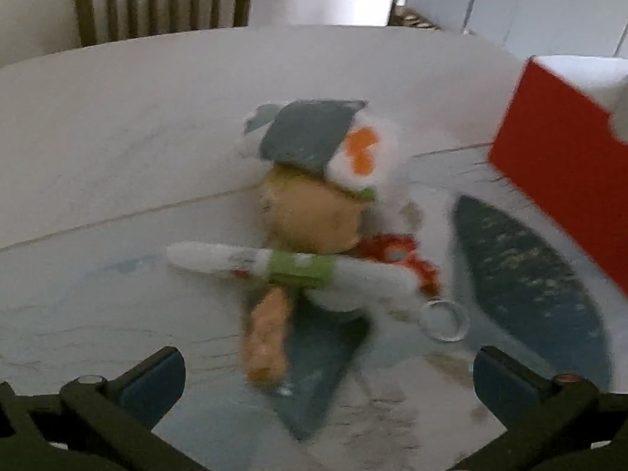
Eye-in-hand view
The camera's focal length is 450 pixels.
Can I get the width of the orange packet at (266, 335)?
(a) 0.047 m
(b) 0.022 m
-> b
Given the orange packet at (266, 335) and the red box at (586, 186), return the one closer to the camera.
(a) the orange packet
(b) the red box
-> a
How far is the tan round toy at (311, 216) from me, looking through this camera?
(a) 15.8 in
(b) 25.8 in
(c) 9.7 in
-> c
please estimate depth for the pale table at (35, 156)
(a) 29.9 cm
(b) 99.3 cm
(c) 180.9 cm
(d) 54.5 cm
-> a
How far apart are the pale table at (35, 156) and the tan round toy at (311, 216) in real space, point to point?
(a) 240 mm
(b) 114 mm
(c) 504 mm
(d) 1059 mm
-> a
